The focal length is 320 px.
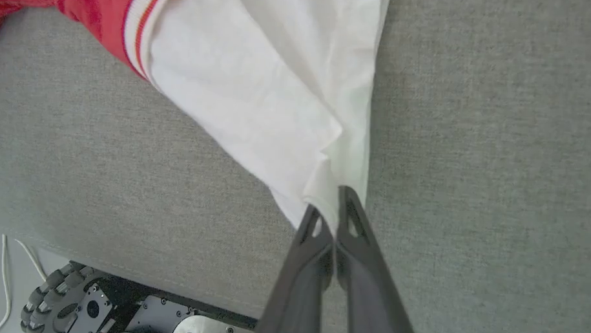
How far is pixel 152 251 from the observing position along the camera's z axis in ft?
0.634

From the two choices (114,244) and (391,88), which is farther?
(114,244)

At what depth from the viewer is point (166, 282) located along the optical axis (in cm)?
19.6

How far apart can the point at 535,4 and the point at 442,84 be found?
43mm

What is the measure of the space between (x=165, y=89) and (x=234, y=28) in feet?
0.125

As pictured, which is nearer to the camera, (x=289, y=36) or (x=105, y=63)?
(x=289, y=36)

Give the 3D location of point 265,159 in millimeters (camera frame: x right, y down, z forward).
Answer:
(-11, -3, 118)

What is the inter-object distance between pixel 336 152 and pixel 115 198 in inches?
5.74

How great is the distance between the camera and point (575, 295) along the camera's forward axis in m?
0.110

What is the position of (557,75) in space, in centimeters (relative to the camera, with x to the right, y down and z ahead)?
(9.2, -3.2, 10.0)

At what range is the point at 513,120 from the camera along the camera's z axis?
10.8 centimetres

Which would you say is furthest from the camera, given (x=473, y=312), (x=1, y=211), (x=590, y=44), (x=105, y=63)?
(x=1, y=211)

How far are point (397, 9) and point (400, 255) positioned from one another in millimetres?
102

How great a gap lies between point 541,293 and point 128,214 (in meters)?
0.209

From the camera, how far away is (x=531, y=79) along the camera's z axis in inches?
4.07

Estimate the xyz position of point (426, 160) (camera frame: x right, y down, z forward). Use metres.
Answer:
(0.053, -0.002, 0.124)

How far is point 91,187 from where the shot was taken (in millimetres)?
201

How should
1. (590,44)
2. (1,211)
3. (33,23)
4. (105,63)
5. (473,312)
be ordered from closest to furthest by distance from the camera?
(590,44) < (473,312) < (105,63) < (33,23) < (1,211)

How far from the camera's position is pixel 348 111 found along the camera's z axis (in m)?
0.114

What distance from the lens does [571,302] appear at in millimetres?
111

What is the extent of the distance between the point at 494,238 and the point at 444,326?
0.046 metres

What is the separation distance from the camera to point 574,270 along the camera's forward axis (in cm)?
10.9

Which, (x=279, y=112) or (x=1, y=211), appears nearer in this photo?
(x=279, y=112)
